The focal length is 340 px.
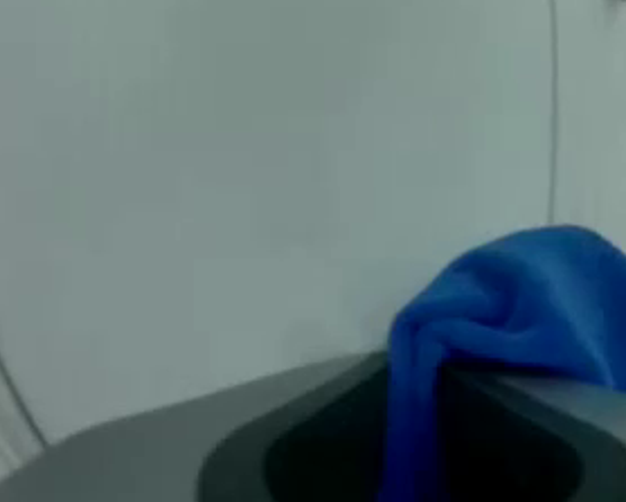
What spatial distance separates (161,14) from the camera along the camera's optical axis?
2.55 inches

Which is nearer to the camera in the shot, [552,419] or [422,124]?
[552,419]

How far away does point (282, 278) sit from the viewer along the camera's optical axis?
3.35 inches

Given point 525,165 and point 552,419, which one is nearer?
point 552,419

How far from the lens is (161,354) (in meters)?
0.087

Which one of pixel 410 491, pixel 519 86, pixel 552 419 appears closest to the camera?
pixel 552 419

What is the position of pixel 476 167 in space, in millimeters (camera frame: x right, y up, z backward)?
(44, 22, -83)

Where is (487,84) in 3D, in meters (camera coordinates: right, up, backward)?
(0.047, 0.045, -0.076)

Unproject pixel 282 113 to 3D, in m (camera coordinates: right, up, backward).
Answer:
(-0.008, 0.030, -0.073)

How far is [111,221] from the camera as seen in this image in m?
0.076

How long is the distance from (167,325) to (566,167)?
12.3cm

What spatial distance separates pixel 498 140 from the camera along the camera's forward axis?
82mm

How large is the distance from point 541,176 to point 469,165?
2.8cm

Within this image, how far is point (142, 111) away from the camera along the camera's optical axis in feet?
0.229

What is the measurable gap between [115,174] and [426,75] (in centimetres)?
7.7

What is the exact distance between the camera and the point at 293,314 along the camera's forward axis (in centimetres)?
8.8

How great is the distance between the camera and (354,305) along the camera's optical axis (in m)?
0.090

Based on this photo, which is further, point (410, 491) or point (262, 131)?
point (410, 491)

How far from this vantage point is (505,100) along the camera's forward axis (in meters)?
0.078

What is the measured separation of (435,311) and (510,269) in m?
0.027

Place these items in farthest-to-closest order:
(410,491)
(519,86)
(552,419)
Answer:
(410,491)
(519,86)
(552,419)

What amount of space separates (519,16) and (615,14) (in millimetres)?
49
